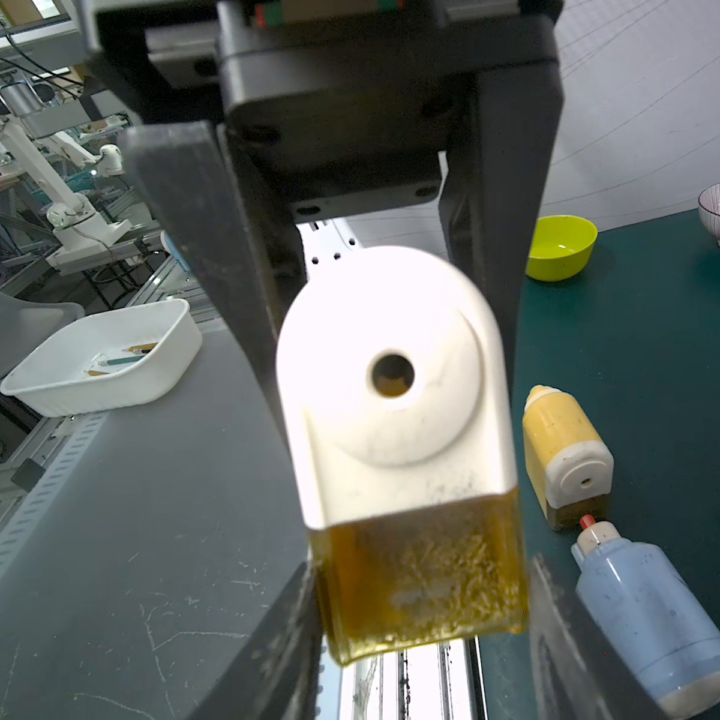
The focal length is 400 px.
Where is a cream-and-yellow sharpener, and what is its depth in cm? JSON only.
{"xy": [391, 366], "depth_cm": 7.7}
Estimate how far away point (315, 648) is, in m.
0.085
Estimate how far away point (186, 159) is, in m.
0.080
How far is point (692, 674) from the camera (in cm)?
18.8
